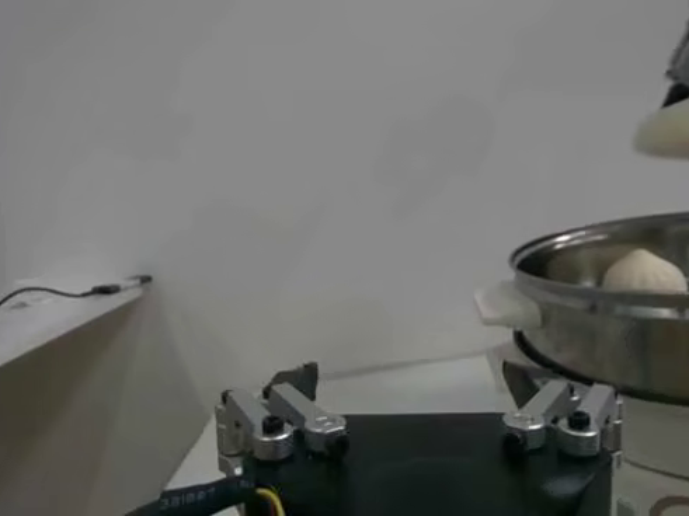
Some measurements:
**Could you estimate how far point (62,289) is from the camera (cm)?**
76.6

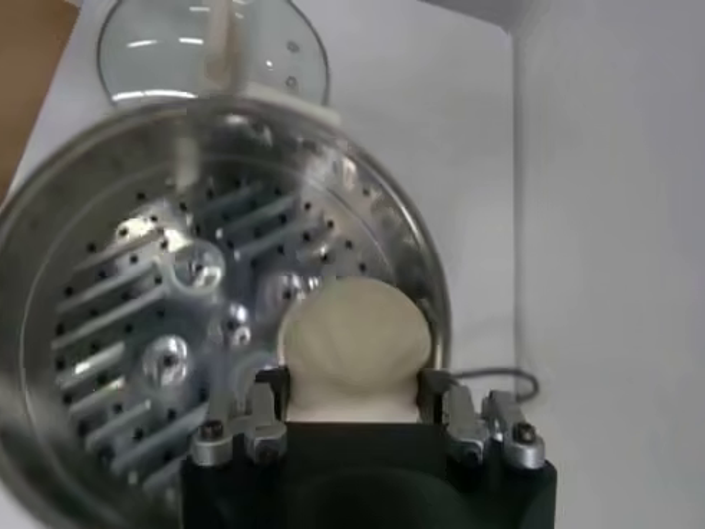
**Could you estimate how far the perforated tray seen at (139,345) is from the camera (cm)?**
33.6

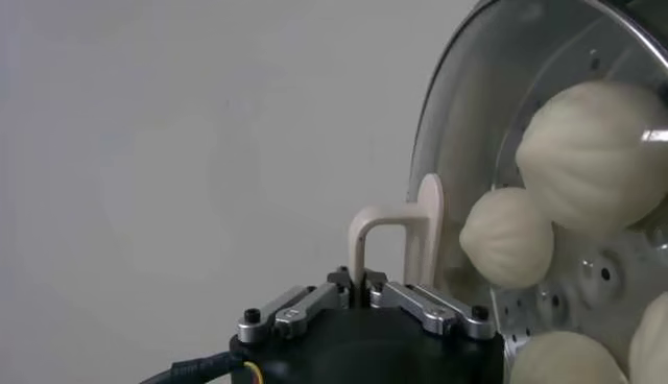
**Could you estimate how far point (79,280) is from the camera (cm)?**
53.2

